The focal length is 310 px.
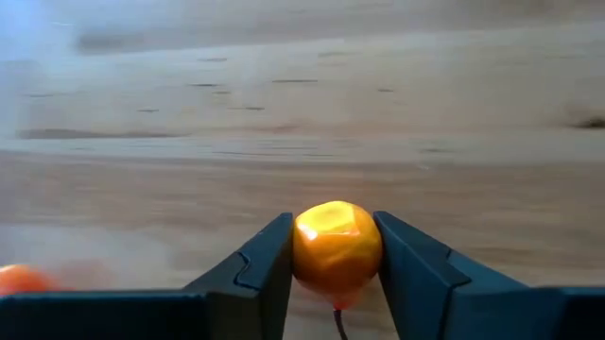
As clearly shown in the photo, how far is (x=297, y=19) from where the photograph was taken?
5.86 inches

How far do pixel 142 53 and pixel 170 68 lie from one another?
0.021 metres

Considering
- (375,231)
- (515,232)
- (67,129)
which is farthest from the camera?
(67,129)

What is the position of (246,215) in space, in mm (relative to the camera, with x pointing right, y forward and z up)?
(-27, 131, -20)

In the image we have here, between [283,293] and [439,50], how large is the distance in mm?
118

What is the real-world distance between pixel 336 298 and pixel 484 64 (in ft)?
0.367

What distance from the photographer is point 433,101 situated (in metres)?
0.128

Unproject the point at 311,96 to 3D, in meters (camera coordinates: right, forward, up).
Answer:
(0.001, 0.138, 0.033)

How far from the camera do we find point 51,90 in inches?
6.54

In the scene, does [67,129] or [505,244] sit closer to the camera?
[505,244]

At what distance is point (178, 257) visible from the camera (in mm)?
132

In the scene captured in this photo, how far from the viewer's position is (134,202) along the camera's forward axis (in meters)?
0.141

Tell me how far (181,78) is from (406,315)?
0.143m

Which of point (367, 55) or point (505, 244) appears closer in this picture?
point (505, 244)

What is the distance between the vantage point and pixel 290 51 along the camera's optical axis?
0.477ft

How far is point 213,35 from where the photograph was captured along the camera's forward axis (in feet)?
0.510

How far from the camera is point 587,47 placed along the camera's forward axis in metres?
0.122

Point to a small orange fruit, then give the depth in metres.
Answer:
[337, 247], 0.085 metres
